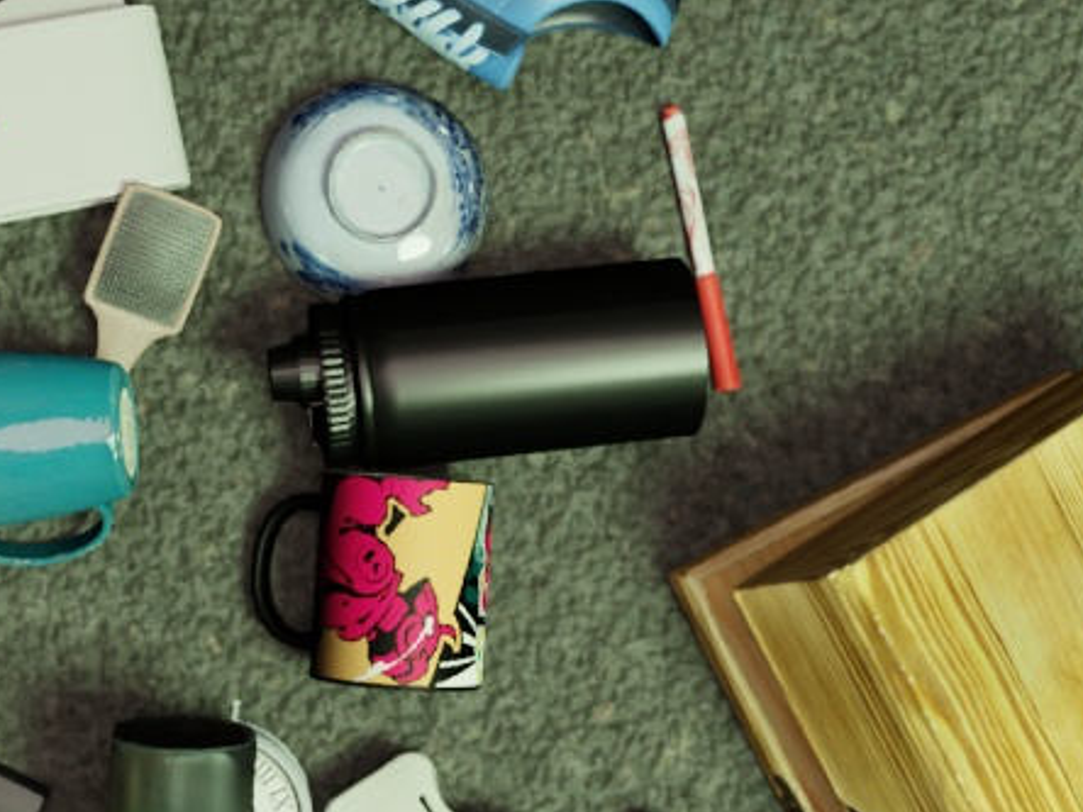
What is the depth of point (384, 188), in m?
1.048
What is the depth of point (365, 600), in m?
1.026
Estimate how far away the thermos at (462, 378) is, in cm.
105.8
